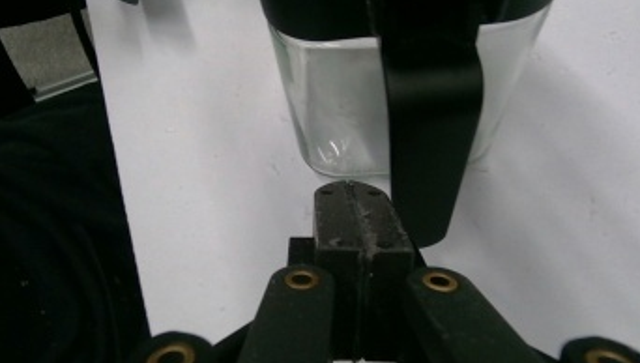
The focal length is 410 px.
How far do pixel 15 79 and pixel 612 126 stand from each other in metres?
0.509

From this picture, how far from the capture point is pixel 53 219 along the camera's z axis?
24.9cm

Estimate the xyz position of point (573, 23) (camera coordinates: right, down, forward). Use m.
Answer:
(0.113, -0.071, 0.185)

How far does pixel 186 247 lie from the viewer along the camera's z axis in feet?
0.482

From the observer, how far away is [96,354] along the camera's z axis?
8.94 inches

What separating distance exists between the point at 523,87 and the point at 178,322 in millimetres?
160

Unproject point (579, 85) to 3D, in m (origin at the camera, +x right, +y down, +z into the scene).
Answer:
(0.105, -0.039, 0.167)

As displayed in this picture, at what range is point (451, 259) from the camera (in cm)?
13.6

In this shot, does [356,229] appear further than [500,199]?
No

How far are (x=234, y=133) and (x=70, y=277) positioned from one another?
0.500 feet

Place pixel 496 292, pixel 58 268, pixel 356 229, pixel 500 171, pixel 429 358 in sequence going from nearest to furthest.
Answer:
pixel 429 358 < pixel 356 229 < pixel 496 292 < pixel 500 171 < pixel 58 268

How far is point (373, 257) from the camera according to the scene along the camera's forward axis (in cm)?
7.3

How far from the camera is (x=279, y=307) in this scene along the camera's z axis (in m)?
0.063

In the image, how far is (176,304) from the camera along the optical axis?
5.38 inches

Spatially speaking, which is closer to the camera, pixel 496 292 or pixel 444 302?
pixel 444 302

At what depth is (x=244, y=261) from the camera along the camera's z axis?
0.142 metres
